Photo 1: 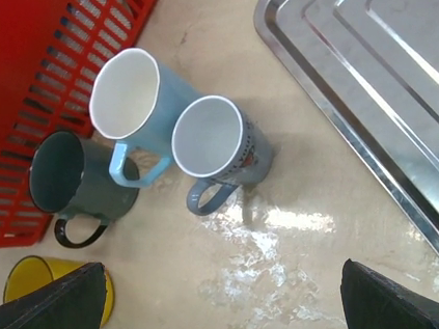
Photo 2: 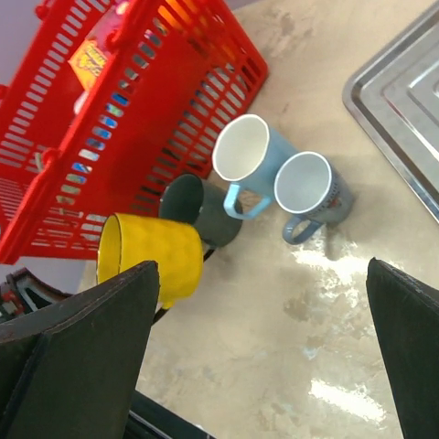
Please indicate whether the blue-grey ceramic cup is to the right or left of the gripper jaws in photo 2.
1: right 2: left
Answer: 1
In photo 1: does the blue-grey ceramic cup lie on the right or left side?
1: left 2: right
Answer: 1
